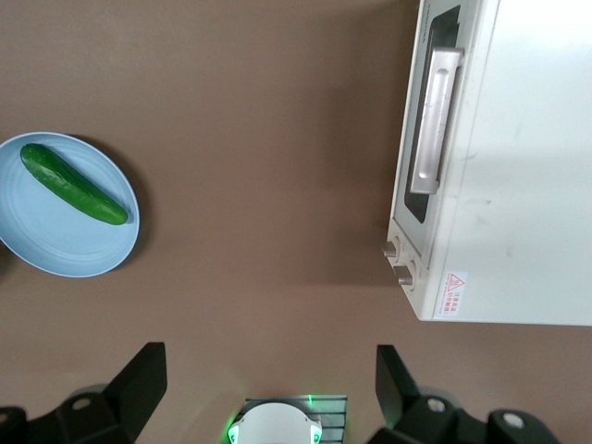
viewer distance to the plate at (x=46, y=250): 22.1 inches
